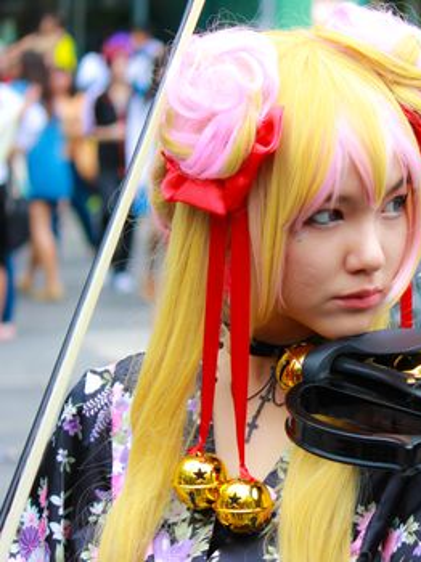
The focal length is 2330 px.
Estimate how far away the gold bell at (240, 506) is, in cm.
280.2
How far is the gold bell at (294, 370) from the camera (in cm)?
292.7
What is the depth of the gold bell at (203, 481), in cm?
287.4
